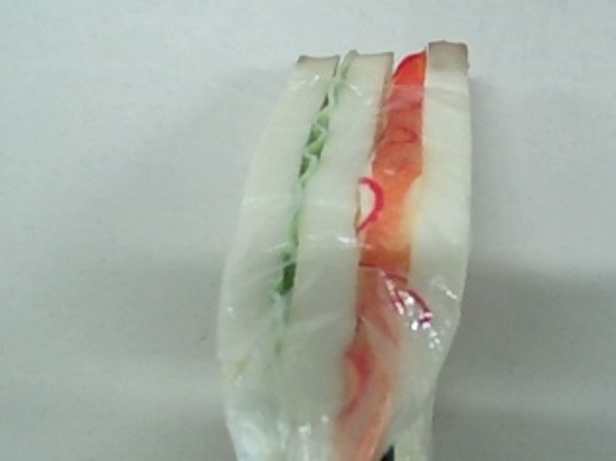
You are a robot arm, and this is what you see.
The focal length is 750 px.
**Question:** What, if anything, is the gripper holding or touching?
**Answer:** A wrapped sandwich, apparently.

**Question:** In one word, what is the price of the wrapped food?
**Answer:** Unknown

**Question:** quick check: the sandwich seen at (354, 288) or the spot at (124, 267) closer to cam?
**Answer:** the sandwich seen at (354, 288)

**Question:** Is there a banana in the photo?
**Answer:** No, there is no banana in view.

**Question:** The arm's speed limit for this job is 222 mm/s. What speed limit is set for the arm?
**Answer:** 222 mm/s

